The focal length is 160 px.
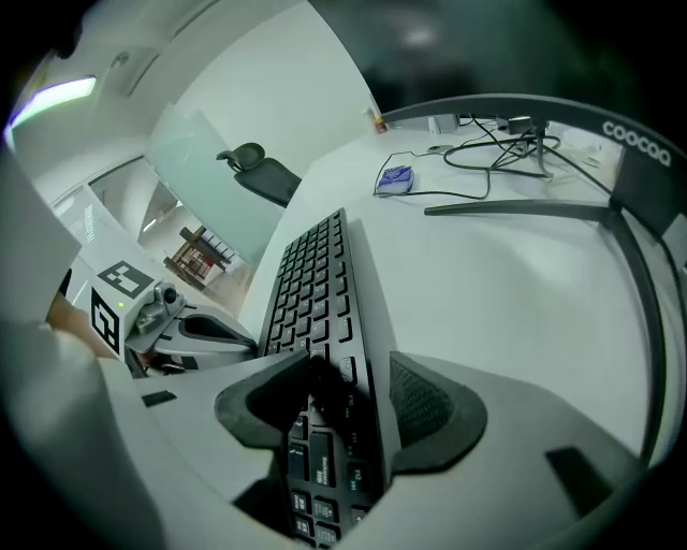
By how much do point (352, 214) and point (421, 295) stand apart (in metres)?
0.200

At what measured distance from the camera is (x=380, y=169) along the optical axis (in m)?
0.367

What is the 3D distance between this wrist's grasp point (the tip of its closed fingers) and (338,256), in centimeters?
8.0

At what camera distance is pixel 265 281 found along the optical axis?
0.893ft

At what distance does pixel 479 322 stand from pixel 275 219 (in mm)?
2411

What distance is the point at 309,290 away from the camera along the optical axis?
0.140m

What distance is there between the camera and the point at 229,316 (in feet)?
0.591

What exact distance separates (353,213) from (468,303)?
229 millimetres

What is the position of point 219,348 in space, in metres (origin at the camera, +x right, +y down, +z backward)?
(-0.124, 0.073, -0.127)

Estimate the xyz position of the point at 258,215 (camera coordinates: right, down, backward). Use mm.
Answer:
(-1228, -813, -2029)

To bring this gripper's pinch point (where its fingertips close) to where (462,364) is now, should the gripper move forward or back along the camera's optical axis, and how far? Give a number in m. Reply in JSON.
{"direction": "back", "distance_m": 0.022}

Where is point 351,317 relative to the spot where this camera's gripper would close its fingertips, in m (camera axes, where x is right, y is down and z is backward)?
(0.011, -0.022, -0.005)

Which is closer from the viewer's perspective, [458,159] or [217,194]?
[458,159]

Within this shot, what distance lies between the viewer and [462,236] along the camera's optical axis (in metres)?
0.142

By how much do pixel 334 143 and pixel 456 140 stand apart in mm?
1625

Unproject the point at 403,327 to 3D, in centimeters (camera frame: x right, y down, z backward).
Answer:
(4.5, 4.3, -12.2)

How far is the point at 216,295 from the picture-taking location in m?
2.681

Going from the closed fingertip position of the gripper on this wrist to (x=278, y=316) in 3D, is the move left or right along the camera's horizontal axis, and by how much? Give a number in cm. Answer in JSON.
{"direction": "left", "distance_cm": 5.7}

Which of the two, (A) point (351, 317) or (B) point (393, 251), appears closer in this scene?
(A) point (351, 317)

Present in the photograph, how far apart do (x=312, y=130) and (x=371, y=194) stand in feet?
5.834

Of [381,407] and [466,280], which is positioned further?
[466,280]

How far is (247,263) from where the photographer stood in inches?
102.52

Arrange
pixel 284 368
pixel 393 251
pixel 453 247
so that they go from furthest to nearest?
pixel 393 251 → pixel 453 247 → pixel 284 368

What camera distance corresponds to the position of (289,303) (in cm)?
14.5

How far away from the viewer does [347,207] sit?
0.996 ft

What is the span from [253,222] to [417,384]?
2573mm

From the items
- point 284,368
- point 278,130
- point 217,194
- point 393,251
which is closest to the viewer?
point 284,368
